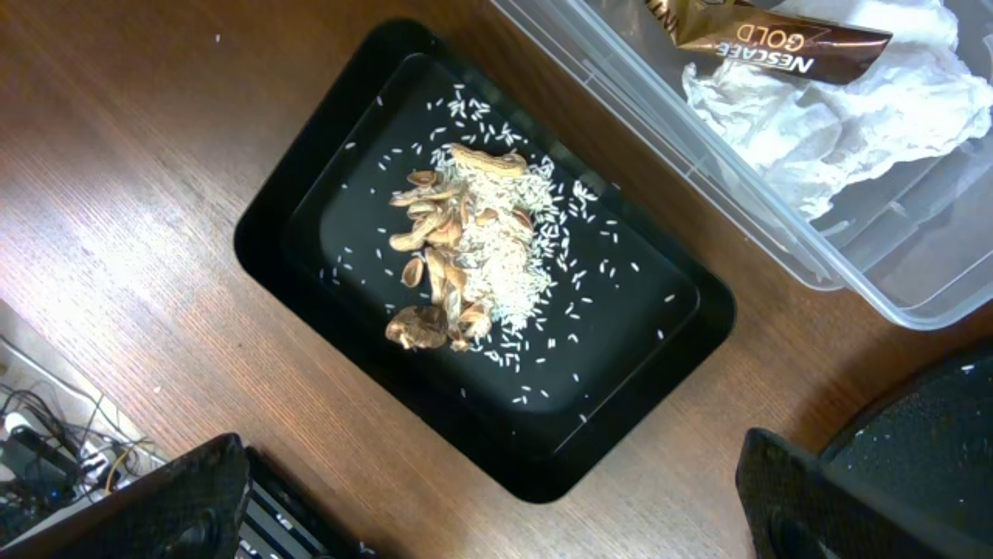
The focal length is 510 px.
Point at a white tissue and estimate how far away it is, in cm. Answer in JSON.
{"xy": [823, 134], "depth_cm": 28.5}
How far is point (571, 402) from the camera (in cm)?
35.1
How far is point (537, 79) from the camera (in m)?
0.316
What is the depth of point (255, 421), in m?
0.384
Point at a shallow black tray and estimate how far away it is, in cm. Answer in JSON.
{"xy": [318, 215], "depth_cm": 34.7}
